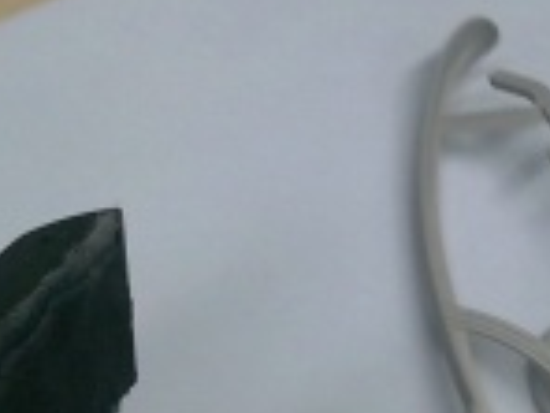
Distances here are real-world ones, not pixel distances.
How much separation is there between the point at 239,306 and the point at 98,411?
22.5 cm

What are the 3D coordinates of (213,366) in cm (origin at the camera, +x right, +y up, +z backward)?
(-2.1, -5.8, -29.8)

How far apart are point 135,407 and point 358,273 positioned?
101 millimetres

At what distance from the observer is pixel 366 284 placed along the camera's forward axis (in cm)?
32.4

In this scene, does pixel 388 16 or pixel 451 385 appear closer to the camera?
pixel 451 385

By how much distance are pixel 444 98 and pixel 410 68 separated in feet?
0.115

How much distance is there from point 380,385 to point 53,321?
0.230 meters

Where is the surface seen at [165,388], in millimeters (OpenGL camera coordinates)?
(-38, -64, -291)

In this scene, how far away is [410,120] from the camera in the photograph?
0.385 meters

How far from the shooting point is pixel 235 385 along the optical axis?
293mm

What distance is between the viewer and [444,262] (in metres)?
0.324

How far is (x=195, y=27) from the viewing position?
0.418 meters

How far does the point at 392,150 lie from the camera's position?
37.3 cm

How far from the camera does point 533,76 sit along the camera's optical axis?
41.3 centimetres

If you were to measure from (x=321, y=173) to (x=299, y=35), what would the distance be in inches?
3.78

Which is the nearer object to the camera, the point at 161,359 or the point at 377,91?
the point at 161,359

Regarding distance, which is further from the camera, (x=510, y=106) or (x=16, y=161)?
(x=510, y=106)

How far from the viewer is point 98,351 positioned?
0.090 metres

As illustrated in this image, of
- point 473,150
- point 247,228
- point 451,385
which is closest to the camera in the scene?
point 451,385

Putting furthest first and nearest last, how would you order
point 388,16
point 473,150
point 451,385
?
point 388,16, point 473,150, point 451,385

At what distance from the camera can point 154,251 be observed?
32.9cm

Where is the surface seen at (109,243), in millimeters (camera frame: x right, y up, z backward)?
(-18, -4, -94)

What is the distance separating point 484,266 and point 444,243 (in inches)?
0.78
